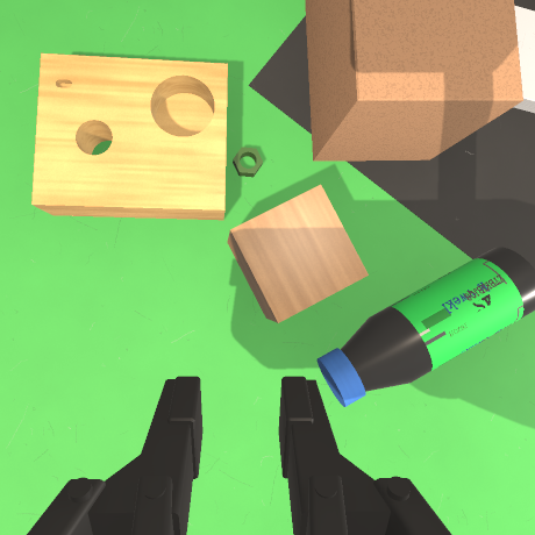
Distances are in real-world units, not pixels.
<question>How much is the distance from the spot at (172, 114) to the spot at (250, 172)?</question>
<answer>about 5.9 centimetres</answer>
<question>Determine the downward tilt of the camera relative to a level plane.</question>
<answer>about 82°</answer>
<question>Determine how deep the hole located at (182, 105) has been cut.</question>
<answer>about 2.2 centimetres</answer>
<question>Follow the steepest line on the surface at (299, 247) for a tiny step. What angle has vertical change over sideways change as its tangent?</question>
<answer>about 0°</answer>
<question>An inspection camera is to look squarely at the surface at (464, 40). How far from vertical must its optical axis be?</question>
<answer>about 0°</answer>
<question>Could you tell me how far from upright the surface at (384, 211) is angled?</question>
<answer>about 90°</answer>
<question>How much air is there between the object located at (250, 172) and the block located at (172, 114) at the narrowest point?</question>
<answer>about 0.5 centimetres</answer>
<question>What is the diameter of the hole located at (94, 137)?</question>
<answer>about 2.0 centimetres</answer>
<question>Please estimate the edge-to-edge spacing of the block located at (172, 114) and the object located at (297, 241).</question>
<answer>about 1.3 centimetres</answer>
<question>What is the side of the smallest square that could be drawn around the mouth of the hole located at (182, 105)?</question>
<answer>about 3.6 centimetres</answer>
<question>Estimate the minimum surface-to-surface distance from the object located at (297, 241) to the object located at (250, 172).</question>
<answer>about 2.9 centimetres</answer>
